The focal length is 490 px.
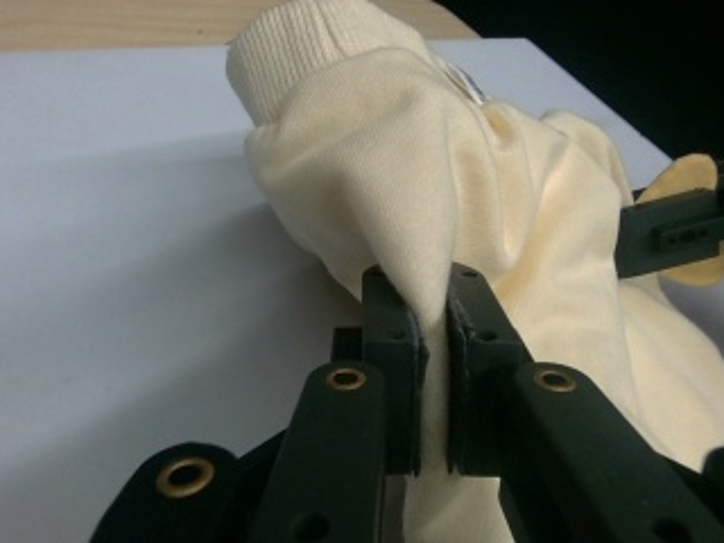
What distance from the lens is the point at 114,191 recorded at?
5.90 inches

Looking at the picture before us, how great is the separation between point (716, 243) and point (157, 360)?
17.4 centimetres

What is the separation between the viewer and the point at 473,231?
11.1 cm

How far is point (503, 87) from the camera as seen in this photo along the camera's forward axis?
1.057 feet

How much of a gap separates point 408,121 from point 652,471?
69 millimetres

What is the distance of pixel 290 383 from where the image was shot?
0.434 feet

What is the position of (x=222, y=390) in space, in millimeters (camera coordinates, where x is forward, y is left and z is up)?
(124, 35, -30)

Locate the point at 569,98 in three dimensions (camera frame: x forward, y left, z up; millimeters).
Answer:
(359, -154, 128)

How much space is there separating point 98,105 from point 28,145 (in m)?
0.03

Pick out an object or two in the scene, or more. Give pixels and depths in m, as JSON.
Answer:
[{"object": "garment", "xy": [460, 170], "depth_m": 0.104}]

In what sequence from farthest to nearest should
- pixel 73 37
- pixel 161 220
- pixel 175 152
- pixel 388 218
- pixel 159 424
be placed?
pixel 73 37, pixel 175 152, pixel 161 220, pixel 159 424, pixel 388 218

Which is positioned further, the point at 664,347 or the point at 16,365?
the point at 664,347

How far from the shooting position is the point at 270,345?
13.7cm

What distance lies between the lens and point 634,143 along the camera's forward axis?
0.35 meters

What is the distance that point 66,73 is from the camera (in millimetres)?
175

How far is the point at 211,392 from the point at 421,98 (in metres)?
0.09

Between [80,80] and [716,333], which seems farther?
[716,333]

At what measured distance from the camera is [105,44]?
0.23 metres
